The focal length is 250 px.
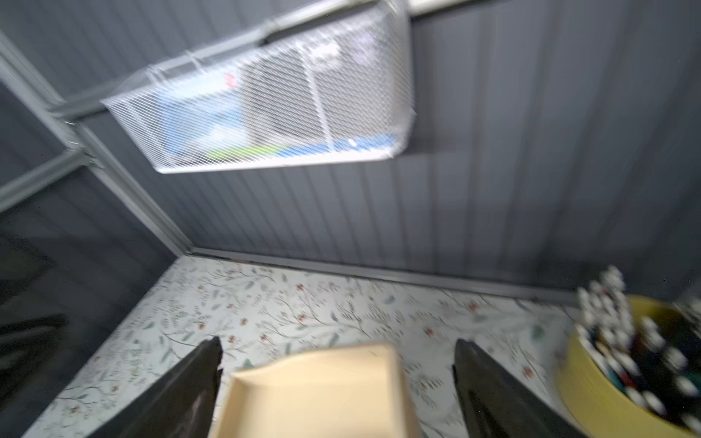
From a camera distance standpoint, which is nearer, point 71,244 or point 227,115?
point 227,115

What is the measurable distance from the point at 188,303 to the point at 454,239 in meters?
0.68

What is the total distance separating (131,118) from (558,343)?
71.1 centimetres

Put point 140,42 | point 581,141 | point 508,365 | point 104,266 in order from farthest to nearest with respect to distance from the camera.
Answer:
point 104,266 → point 140,42 → point 508,365 → point 581,141

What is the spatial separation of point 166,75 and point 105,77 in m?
0.21

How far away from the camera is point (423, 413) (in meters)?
0.37

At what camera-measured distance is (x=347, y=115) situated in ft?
0.79

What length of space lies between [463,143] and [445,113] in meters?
0.05

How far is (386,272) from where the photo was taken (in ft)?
1.83

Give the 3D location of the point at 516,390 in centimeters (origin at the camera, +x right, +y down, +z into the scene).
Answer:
(5.1, 4.7, 7.0)

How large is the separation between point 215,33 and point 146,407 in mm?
432

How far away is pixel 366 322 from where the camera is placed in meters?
0.49

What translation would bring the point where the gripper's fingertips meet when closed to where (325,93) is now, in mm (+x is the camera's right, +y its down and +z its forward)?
(-15, -159, 141)

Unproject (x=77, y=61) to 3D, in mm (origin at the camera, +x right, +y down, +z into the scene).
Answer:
(-518, -282, 483)

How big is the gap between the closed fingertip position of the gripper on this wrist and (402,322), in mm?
419

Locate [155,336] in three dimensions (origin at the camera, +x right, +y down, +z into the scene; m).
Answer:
(-0.464, 0.285, 0.617)

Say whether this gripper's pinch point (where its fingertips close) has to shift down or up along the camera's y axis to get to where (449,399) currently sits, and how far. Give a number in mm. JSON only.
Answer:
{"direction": "down", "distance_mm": 210}

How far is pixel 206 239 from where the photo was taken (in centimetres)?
82.3

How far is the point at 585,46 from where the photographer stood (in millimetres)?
243

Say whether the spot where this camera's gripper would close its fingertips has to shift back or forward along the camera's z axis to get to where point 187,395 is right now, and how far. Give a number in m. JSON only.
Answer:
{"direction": "back", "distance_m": 0.024}

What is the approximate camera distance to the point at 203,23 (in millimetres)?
351

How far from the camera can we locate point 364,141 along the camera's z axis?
24.9 centimetres

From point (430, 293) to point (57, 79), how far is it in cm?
90.7

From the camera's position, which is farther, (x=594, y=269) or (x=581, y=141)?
(x=594, y=269)

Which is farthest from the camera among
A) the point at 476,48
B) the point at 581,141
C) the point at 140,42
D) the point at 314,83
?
the point at 140,42

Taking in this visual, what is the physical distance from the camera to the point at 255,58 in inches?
10.25

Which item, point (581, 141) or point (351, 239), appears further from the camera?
point (351, 239)
